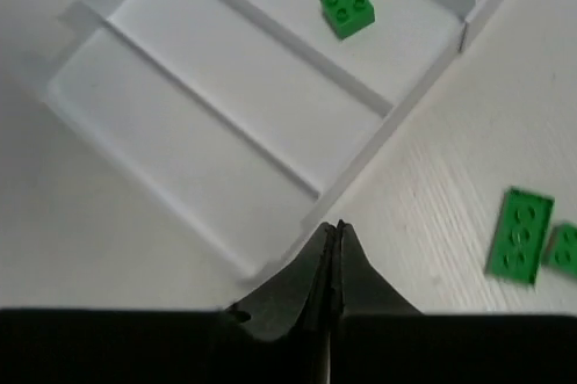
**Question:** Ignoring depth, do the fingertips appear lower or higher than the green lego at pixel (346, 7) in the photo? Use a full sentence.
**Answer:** The fingertips are lower in the photo.

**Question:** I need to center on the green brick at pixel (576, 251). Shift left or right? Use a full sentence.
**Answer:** Compared with the jaws, the green brick at pixel (576, 251) is off to the right.

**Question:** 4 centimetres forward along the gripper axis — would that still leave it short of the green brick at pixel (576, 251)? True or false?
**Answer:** True.

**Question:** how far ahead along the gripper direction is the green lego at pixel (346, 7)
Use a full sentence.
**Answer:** Depth-wise, along the approach, the green lego at pixel (346, 7) lies in front of the fingers by 0.245 metres.

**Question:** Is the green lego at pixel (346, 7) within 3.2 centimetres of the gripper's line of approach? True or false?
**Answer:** False.

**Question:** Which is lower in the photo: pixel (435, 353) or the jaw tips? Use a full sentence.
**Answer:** Pixel (435, 353) is lower in the photo.

